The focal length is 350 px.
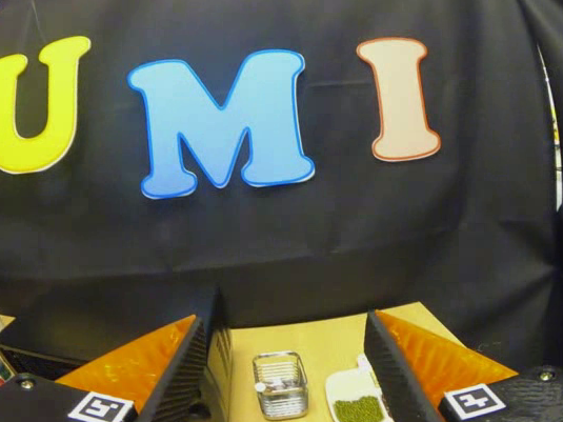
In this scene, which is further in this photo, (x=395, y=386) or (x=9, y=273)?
(x=9, y=273)

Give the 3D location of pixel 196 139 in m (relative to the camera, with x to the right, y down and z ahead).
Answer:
(-0.165, -0.155, 0.621)

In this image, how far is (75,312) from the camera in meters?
0.454

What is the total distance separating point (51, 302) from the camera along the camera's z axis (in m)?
0.476

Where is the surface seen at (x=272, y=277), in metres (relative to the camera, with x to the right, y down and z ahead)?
(-0.019, 0.159, 0.696)

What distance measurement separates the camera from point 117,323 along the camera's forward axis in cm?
43.5

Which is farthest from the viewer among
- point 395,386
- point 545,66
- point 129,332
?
point 545,66

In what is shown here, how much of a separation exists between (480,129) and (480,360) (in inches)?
29.22

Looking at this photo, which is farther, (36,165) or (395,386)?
(36,165)

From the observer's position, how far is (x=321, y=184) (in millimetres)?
668

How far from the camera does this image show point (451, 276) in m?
0.727

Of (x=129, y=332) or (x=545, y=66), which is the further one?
(x=545, y=66)

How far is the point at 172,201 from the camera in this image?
2.111ft

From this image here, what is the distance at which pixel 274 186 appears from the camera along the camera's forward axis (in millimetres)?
660

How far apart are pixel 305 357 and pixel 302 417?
0.529ft

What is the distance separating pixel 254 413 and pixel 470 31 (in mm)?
993

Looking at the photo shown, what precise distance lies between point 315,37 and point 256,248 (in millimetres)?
508

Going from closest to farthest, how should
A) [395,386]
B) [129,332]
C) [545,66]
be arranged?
[395,386]
[129,332]
[545,66]

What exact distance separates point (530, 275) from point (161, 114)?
95.6cm

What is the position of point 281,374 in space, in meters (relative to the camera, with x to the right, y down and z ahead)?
(0.001, 0.306, 0.495)

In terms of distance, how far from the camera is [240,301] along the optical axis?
0.698m

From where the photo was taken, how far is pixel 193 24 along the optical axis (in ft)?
1.844

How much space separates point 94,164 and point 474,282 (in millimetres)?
914
